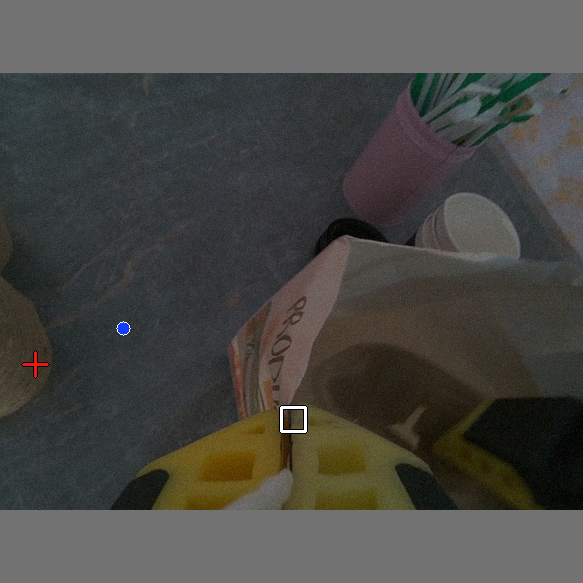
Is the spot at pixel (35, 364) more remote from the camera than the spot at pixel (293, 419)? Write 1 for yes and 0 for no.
1
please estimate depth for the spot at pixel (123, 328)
About 351 mm from the camera.
